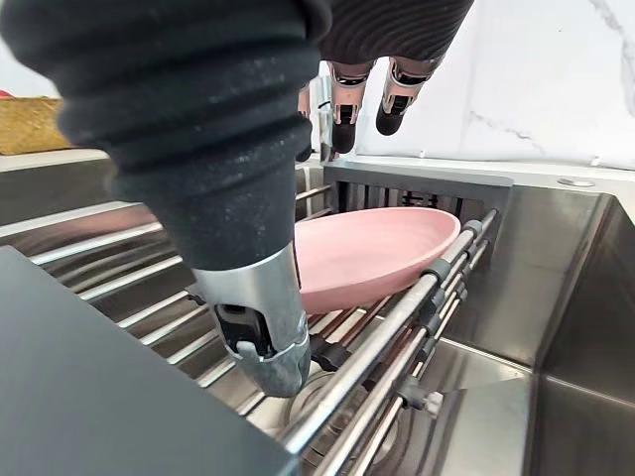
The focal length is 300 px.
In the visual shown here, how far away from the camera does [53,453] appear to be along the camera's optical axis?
56mm

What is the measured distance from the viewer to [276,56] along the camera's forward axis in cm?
4.6

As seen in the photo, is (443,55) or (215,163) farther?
(443,55)

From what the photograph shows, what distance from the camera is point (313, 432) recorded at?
63 millimetres

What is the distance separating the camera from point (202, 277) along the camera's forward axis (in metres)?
0.062

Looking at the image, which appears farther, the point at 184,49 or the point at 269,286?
the point at 269,286

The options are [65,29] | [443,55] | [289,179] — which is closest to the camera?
[65,29]

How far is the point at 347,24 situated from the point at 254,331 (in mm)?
69

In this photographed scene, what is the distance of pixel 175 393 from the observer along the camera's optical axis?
2.63 inches

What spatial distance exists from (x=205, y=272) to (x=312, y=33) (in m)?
0.047

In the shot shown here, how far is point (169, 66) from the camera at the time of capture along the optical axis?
0.135ft

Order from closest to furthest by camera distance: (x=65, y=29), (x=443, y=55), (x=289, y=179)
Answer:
1. (x=65, y=29)
2. (x=289, y=179)
3. (x=443, y=55)

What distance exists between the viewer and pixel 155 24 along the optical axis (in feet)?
0.126

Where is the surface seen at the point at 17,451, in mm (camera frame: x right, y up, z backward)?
(-57, -40, -57)

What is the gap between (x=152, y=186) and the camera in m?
0.048

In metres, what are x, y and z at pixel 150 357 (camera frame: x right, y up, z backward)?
(-0.040, -0.028, -0.076)

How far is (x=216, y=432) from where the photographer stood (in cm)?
5.9

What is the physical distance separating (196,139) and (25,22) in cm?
2.4

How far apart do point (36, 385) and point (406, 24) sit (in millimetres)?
115

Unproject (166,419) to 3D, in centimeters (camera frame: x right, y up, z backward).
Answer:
(-2.9, -3.4, -6.0)

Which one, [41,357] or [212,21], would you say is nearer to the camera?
[212,21]
